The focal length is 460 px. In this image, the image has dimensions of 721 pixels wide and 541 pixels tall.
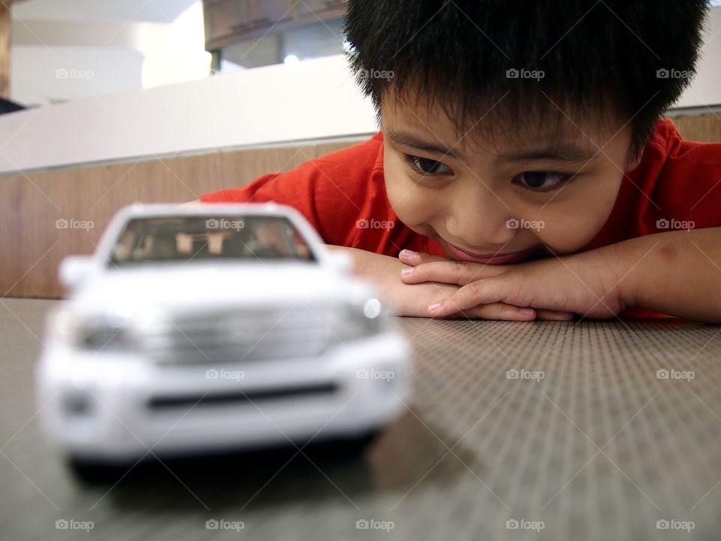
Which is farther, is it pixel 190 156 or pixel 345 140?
pixel 345 140

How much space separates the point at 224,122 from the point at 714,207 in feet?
1.83

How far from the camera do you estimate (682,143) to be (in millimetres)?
546

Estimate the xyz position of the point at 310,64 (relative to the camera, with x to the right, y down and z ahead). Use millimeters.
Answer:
(-73, -303, 672)

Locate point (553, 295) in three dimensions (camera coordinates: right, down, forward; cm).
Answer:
(18, 2, 42)

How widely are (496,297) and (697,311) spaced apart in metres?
0.17

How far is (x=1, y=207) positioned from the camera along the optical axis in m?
0.29

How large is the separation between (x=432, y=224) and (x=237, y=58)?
0.23m

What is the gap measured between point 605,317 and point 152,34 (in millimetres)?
427

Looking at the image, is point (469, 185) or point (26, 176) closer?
point (26, 176)

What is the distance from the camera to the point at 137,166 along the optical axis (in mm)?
339

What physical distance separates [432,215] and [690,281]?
24 cm

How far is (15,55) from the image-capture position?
0.29 meters

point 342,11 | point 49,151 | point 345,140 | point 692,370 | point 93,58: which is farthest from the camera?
point 345,140

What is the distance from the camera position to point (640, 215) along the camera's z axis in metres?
0.51

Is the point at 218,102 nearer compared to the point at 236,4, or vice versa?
the point at 236,4

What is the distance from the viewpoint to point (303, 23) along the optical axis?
50cm

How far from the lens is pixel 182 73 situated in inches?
10.2

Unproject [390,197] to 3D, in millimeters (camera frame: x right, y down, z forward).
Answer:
(30, -73, 458)

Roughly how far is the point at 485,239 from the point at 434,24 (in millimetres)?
166

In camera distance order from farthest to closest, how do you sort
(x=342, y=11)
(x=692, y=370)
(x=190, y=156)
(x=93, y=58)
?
(x=190, y=156)
(x=342, y=11)
(x=93, y=58)
(x=692, y=370)

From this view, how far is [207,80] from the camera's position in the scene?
0.54 meters

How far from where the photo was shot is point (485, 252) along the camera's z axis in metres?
0.42
